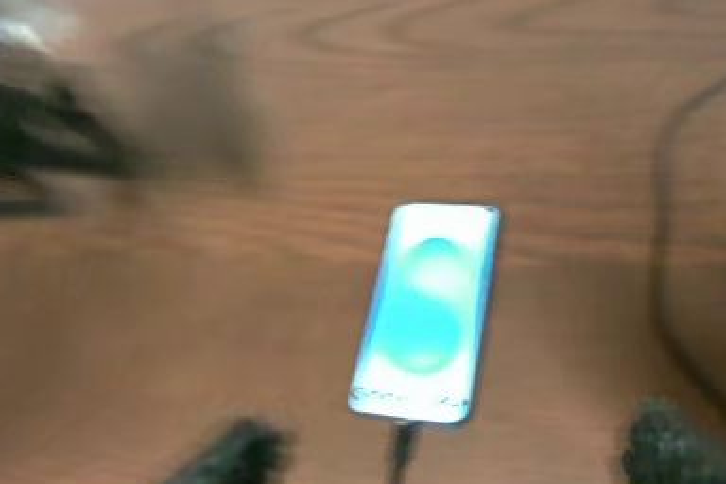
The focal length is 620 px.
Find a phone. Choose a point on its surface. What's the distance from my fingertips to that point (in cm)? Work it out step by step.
Where the fingertips would meet: at (431, 468), depth ≈ 9.5 cm
Phone: at (420, 356), depth ≈ 39.8 cm
Ahead = object depth − fingertip depth = 39.8 − 9.5 = 30.3 cm
Right of the fingertips ≈ -0.8 cm
Down from the fingertips ≈ 3.8 cm
Total distance = √(ahead² + right² + down²) = √(30.3² + (-0.8)² + 3.8²) = 30.5 cm
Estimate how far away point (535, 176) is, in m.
0.461
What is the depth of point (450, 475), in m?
0.360
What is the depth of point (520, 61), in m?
0.524
